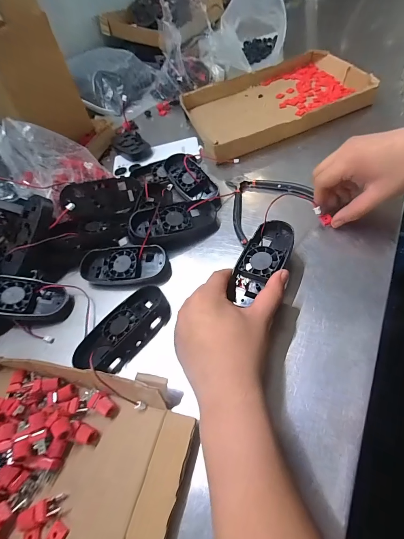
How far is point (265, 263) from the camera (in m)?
0.302
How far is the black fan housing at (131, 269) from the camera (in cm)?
36.4
